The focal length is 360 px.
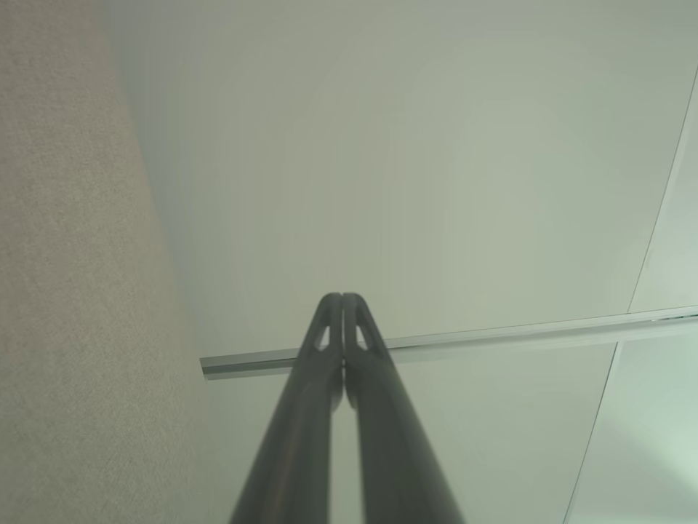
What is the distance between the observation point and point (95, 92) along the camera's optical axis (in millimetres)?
296

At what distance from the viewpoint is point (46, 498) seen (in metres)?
0.178

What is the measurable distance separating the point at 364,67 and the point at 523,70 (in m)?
0.291

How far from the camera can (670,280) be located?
838 mm

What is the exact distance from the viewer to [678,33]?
2.116ft

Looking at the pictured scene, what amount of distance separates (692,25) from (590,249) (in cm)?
45.6

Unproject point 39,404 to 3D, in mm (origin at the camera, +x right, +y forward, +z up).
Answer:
(-171, 185, -78)

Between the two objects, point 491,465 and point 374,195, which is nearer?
point 374,195

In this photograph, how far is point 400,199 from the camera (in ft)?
2.313

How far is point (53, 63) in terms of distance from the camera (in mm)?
242

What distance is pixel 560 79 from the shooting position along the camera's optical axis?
0.657m

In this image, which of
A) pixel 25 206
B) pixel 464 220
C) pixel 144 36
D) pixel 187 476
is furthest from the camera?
pixel 464 220

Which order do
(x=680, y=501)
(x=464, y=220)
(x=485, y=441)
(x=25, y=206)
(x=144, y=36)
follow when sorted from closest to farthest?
(x=25, y=206) < (x=144, y=36) < (x=464, y=220) < (x=485, y=441) < (x=680, y=501)

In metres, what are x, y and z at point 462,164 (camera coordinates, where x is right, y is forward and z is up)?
(0.220, 0.694, 0.189)

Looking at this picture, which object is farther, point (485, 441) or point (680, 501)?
point (680, 501)

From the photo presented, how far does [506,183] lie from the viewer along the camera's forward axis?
2.354ft

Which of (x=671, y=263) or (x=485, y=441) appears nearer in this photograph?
(x=671, y=263)

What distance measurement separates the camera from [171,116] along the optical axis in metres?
0.604

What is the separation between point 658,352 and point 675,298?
16.7cm

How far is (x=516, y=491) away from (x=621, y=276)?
2.351ft

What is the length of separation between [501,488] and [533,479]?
0.103m

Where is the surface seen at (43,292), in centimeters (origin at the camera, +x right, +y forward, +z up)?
(-17.9, 20.1, -1.8)

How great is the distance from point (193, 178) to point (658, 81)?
90.8 centimetres
